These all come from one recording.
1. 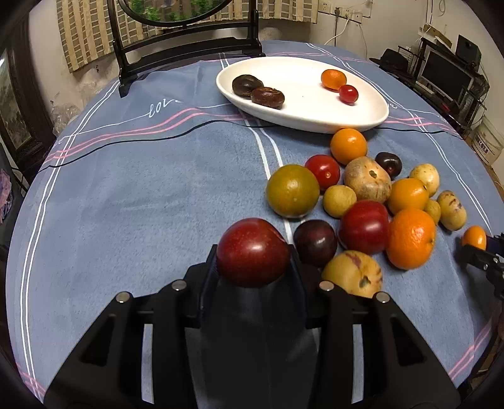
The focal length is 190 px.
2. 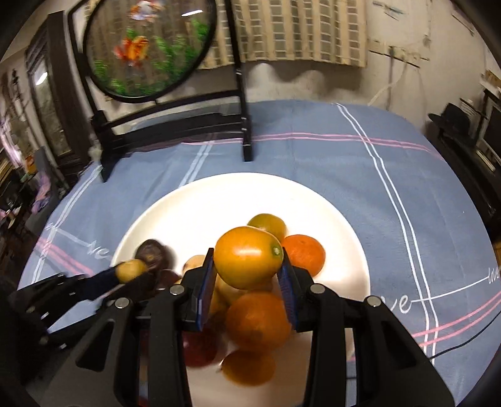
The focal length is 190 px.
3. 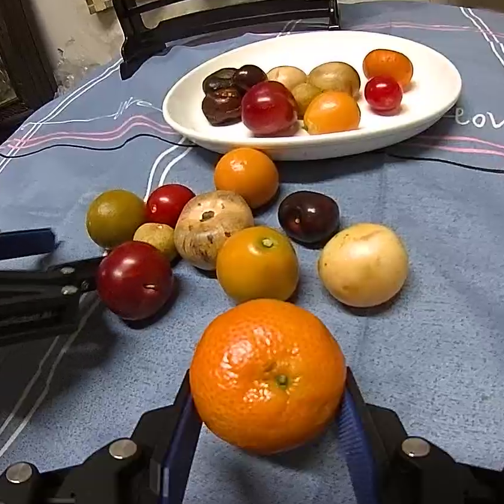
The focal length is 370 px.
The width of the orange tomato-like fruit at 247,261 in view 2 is 36 mm.
